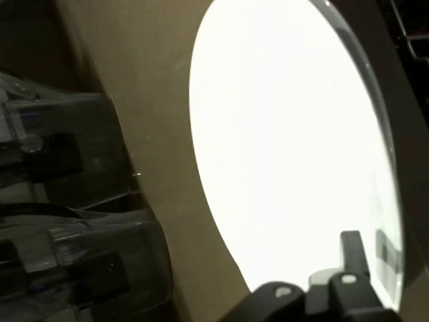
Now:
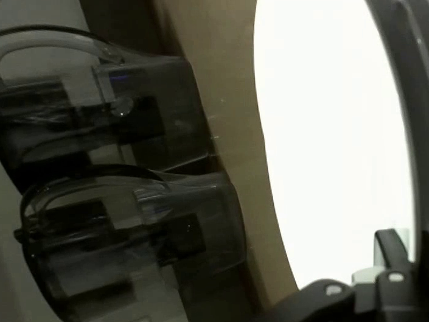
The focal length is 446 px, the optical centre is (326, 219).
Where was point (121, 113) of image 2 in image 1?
[31, 150]
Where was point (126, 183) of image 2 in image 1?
[41, 222]
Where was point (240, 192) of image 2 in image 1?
[166, 228]
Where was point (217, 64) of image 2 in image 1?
[143, 102]
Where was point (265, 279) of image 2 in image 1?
[193, 316]
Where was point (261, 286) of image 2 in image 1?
out of view
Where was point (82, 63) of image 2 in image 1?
out of view
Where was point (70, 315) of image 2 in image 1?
out of view
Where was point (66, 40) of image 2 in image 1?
out of view
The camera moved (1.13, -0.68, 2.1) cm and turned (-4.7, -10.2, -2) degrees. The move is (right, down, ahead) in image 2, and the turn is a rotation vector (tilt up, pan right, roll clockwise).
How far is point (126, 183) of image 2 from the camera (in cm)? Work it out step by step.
In image 1: (41, 222)
Lens distortion: small
Corrected for the turn = (41, 222) rotated by (4.7, 10.2, 2) degrees = (142, 179)
Shift in x = 142 − 126 = 16 px
Pixels from centre = 142 − 326 = -184 px
Depth = (focal length × move right − pixels from centre × move ahead) / shift = (446 × 1.13 − (-184) × 2.1) / 16 = (503.98 − (-386.4)) / 16 = 890.38 / 16 = 55.6 cm
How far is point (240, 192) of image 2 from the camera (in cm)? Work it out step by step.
In image 1: (166, 228)
Lens distortion: small
Corrected for the turn = (166, 228) rotated by (4.7, 10.2, 2) degrees = (251, 188)
Shift in x = 251 − 240 = 11 px
Pixels from centre = 251 − 326 = -75 px
Depth = (focal length × move right − pixels from centre × move ahead) / shift = (446 × 1.13 − (-75) × 2.1) / 11 = (503.98 − (-157.5)) / 11 = 661.48 / 11 = 60.1 cm
